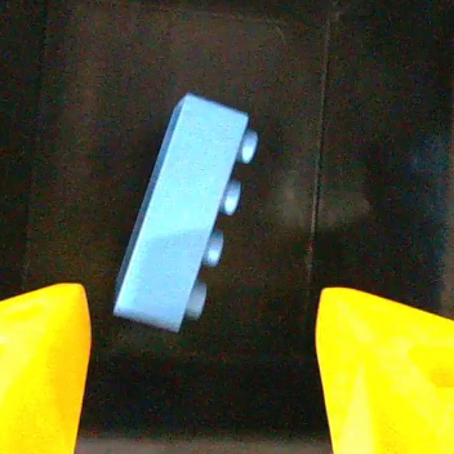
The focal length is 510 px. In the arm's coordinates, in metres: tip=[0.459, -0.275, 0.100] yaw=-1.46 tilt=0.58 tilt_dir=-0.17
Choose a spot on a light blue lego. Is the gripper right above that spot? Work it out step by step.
Light blue lego: pixel (182, 214)
Spot straight below the gripper: (176, 269)
Error right in the image ≈ 0.002 m
Error up in the image ≈ 0.016 m
Image right, in the arm's axes = (cos(yaw), sin(yaw)) = (cos(-1.46), sin(-1.46)) = (0.111, -0.994)
Image up, in the arm's axes = (-sin(yaw), cos(yaw)) = (0.994, 0.111)
Move = error right · image right + error up · image up = 0.002 · (0.111, -0.994) + 0.016 · (0.994, 0.111) = (0.016, 0.000) m
Target = tip + move = (0.459, -0.275) + (0.016, 0.000) = (0.475, -0.275) m
Length of the move = √(0.016² + 0.000²) = 0.016 m
Lined up (within 0.02 m)? 0.016 < 0.02, so yes
